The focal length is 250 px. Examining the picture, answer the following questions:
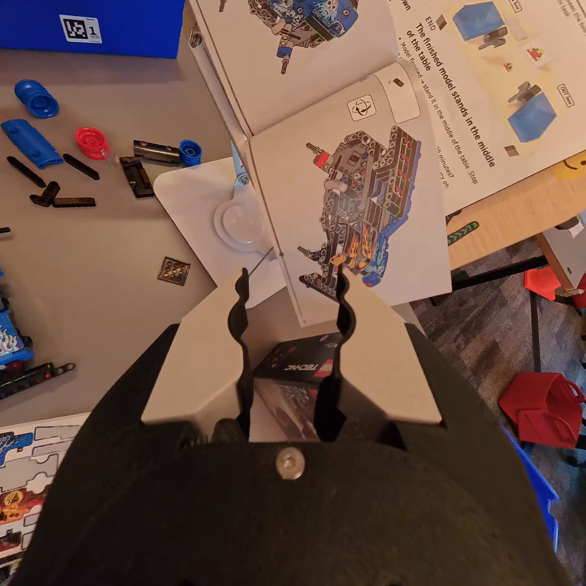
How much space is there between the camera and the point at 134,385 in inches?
2.70

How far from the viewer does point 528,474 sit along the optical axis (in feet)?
1.281

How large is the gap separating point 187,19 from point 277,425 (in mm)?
707

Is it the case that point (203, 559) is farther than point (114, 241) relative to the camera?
No

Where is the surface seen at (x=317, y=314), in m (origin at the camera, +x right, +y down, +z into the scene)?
(0.021, 0.018, 0.208)

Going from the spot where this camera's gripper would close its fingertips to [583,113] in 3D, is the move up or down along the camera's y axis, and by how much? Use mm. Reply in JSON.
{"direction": "up", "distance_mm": 104}

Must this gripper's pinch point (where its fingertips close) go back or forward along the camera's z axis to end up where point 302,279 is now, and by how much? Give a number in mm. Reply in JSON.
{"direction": "forward", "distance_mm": 44}

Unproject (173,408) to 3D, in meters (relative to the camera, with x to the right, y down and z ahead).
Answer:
(-0.031, 0.030, 0.063)

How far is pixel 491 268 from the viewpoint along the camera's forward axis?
219.0 cm

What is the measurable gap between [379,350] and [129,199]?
1.209 ft

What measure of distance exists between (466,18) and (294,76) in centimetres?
12.8

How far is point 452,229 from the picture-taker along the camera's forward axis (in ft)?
0.616

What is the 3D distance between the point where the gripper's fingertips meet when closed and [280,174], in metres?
0.072

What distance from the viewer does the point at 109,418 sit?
0.198ft

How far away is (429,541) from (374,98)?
0.704ft

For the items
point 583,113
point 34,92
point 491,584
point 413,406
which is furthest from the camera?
point 34,92

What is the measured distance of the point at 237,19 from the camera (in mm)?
177

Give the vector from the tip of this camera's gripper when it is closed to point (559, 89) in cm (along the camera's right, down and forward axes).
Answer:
(17.8, -12.1, 1.2)

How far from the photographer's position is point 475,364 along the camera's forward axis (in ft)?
5.683

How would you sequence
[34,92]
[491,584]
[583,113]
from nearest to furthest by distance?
[491,584], [583,113], [34,92]

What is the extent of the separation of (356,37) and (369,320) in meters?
0.203

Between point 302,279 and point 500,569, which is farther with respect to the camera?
point 302,279

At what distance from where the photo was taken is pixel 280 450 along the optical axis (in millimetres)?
52

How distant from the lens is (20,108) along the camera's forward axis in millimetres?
292

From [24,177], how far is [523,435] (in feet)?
8.371

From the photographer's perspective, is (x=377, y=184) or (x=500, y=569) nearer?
(x=500, y=569)

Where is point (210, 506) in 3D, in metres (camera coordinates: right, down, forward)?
(-0.015, 0.038, 0.043)
